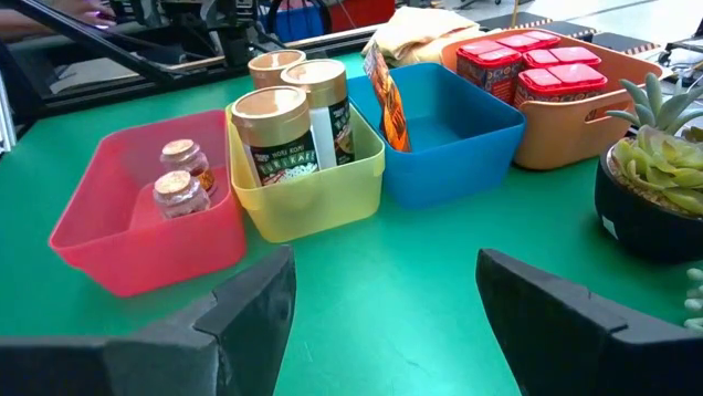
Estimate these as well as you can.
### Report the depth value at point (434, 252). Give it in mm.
290 millimeters or so.

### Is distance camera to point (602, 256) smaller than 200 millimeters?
no

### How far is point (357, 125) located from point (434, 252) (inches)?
Straight line: 5.7 inches.

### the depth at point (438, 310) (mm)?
The camera is 250 millimeters from point (438, 310).

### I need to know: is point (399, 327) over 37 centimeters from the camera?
no

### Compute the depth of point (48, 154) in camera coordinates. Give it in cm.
It's roughly 51.0 centimeters from the lens.

